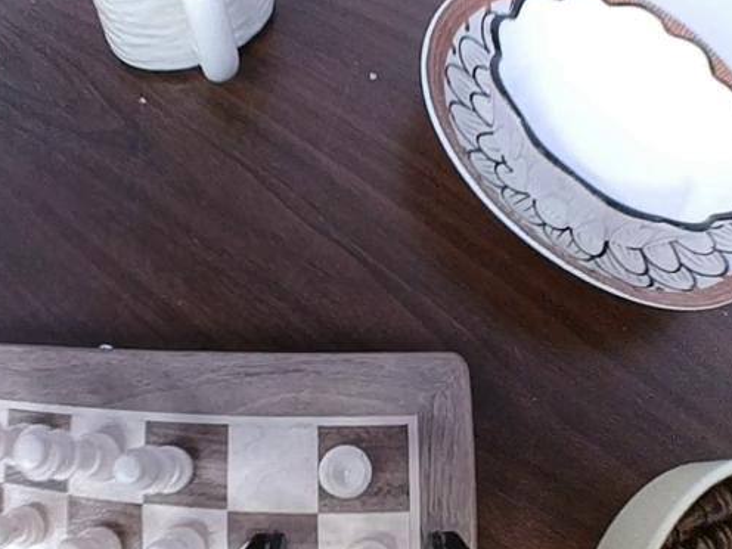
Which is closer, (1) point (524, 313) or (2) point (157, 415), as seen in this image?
(2) point (157, 415)

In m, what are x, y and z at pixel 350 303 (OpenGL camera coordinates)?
(-0.006, -0.012, -0.205)

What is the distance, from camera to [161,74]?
0.806 feet

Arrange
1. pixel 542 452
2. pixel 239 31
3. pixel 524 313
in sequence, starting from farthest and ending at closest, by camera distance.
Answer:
pixel 239 31, pixel 524 313, pixel 542 452

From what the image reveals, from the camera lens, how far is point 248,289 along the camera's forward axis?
0.670 feet

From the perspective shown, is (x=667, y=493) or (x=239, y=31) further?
(x=239, y=31)

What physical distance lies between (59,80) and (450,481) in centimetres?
29.2

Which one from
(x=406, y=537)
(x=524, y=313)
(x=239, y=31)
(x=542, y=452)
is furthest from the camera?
(x=239, y=31)

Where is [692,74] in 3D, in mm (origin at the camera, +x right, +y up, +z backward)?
(171, 105, -209)

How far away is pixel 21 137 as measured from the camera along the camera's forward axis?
0.23 metres

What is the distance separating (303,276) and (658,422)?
173 millimetres

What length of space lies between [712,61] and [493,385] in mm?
204

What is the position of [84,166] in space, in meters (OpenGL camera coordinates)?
(-0.142, 0.056, -0.222)

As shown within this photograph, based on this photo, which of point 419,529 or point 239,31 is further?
point 239,31

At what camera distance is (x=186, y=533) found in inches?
5.66

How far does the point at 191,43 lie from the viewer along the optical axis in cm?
22.7

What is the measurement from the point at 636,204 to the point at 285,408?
183 millimetres

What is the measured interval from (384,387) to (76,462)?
0.10m

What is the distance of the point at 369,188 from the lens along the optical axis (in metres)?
0.23

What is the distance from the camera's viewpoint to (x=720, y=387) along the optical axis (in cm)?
20.1

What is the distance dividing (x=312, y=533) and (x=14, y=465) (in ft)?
0.38

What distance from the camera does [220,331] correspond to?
198 mm

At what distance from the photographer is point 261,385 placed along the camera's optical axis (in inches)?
6.57
